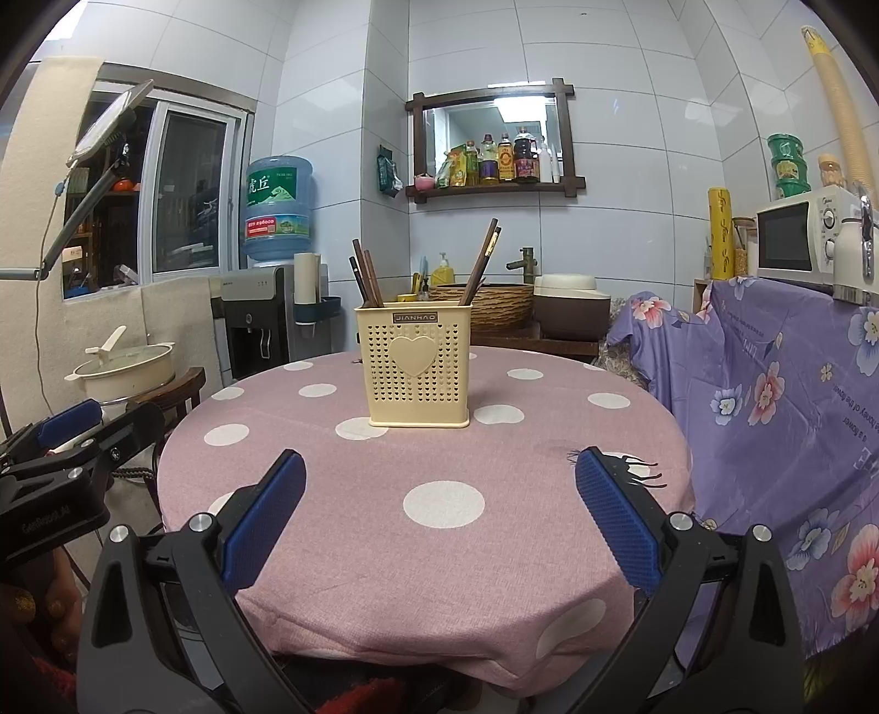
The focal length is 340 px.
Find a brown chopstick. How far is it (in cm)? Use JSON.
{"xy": [465, 301], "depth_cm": 41.1}
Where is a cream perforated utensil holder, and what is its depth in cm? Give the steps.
Location: (413, 345)
Edges: (363, 363), (468, 364)
Apparent size = √((468 - 363)² + (364 - 363)²) = 105 px
Physical size ≈ 13.0 cm
Depth = focal length × physical size / apparent size = 340 × 13.0 / 105 = 42.1 cm
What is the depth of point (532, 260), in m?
1.275
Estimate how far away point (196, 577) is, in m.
0.044
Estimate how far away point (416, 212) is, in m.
1.459
